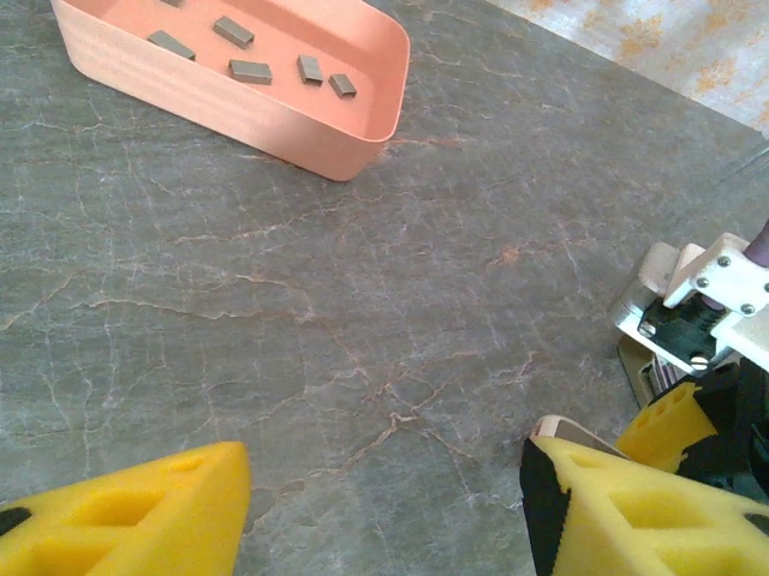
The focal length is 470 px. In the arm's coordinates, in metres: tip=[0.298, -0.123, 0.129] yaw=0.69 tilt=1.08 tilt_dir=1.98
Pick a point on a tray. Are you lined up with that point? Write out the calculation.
Tray: pixel (240, 114)
Where the gripper would land, going straight down: (250, 522)
Offset right in the image ~ -0.038 m
Offset up in the image ~ 0.191 m
Image right, in the arm's axes = (cos(yaw), sin(yaw)) = (cos(0.69), sin(0.69)) = (0.771, 0.637)
Image up, in the arm's axes = (-sin(yaw), cos(yaw)) = (-0.637, 0.771)
Move = offset right * image right + offset up * image up = -0.038 * (0.771, 0.637) + 0.191 * (-0.637, 0.771) = (-0.151, 0.123) m
New position = tip + move = (0.298, -0.123) + (-0.151, 0.123) = (0.147, 0.000) m
Distance to move = sqrt((-0.151)**2 + 0.123**2) = 0.195 m
Lined up (within 0.02 m)? 0.195 >= 0.02, so no
